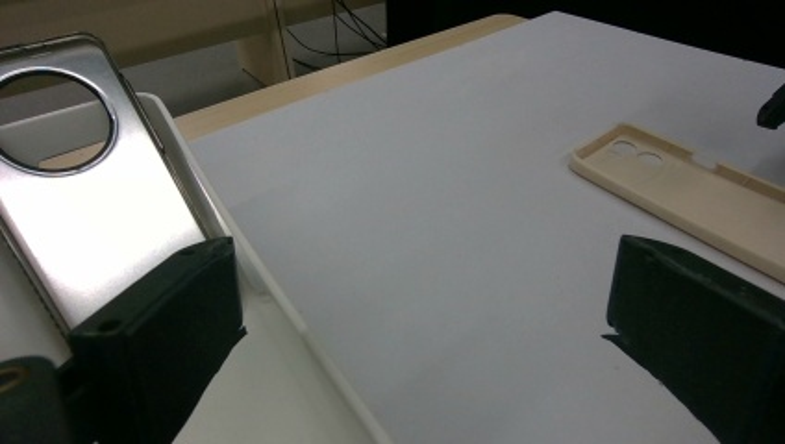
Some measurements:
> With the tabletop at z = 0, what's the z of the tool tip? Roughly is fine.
To bring its tips level with the tabletop, the hand must descend 11 cm.
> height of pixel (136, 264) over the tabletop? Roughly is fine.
Pixel (136, 264) is 4 cm above the tabletop.
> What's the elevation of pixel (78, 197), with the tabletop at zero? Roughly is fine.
Pixel (78, 197) is 7 cm above the tabletop.
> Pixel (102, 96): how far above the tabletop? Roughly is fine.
Relative to the tabletop, the height of pixel (102, 96) is 10 cm.
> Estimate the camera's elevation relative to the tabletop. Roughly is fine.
The camera is 19 cm above the tabletop.
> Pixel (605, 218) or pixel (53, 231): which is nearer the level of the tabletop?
The one that's lower is pixel (605, 218).
